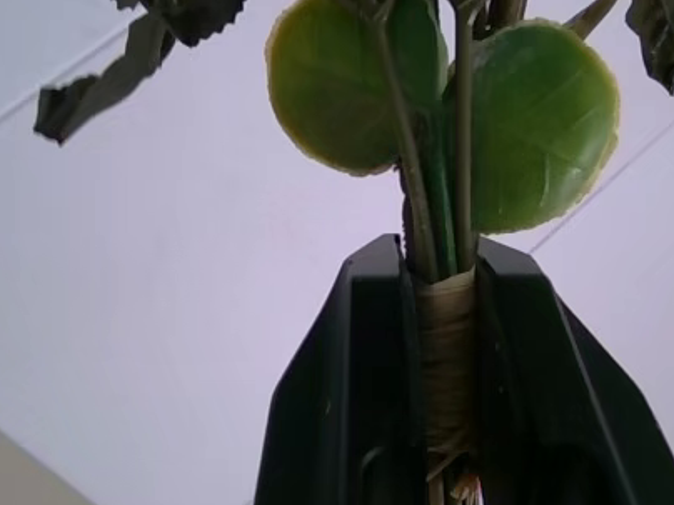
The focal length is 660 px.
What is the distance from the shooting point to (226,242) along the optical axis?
0.57 m

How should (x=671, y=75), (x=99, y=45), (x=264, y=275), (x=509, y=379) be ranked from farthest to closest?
1. (x=264, y=275)
2. (x=99, y=45)
3. (x=671, y=75)
4. (x=509, y=379)

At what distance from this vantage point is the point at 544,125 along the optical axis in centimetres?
8.1

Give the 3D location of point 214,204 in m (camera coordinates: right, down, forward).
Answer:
(-0.102, -0.041, 0.552)

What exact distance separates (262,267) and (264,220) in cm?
4.3

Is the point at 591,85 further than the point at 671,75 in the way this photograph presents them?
No

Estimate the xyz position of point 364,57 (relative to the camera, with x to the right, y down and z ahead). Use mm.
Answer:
(4, -25, 83)

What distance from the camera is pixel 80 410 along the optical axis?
56.8 centimetres

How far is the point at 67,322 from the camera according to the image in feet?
1.77

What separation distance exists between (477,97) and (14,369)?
54.0 cm

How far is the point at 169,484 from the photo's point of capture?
623 millimetres

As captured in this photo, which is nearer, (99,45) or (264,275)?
(99,45)

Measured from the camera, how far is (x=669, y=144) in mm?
594

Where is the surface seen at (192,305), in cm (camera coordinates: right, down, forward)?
(-12.3, 4.5, 57.5)

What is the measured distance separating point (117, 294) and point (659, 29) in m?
0.50

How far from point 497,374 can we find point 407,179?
2.7 centimetres

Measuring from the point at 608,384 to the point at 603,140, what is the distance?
3.3 centimetres

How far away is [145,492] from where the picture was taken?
2.025 ft

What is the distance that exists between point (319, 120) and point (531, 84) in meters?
0.03

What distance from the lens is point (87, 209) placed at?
0.52m

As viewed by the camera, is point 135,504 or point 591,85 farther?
point 135,504

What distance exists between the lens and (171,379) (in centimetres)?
59.0

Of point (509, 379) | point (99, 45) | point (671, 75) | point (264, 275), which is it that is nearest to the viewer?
point (509, 379)
